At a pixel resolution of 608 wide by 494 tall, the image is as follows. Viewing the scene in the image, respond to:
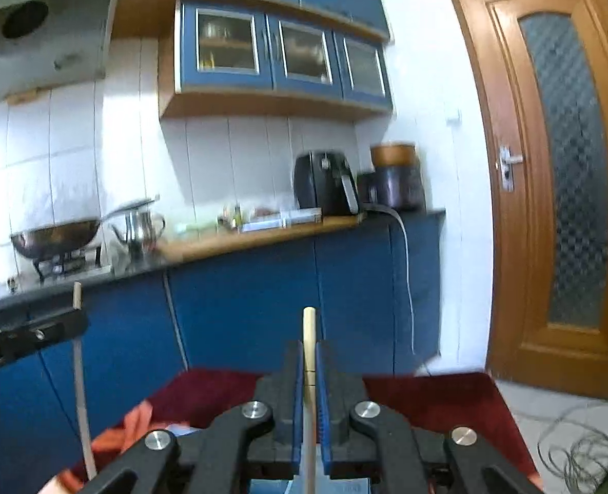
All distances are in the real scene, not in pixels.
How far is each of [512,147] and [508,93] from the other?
0.229 metres

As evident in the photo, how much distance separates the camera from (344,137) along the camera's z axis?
1.706 meters

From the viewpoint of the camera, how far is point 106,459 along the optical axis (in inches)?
11.43

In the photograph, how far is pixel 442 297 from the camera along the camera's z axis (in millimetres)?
1495

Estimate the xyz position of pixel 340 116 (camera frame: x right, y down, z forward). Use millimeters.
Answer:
(192, -691, 1550)

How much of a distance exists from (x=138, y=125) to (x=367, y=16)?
1217 mm

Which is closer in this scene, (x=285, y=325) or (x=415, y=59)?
(x=285, y=325)

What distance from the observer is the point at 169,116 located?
1.119 metres

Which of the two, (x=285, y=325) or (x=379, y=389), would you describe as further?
(x=285, y=325)

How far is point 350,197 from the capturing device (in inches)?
47.72

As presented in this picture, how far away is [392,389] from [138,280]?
1.980ft

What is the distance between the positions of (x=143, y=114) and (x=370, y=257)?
3.530 feet

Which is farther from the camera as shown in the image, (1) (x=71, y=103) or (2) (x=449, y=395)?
(1) (x=71, y=103)

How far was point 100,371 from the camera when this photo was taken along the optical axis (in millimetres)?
617

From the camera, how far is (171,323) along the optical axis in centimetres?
73.2

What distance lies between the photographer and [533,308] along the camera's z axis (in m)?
1.035

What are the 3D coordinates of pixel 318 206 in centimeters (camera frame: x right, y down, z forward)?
(5.8, -15.8, 123.4)
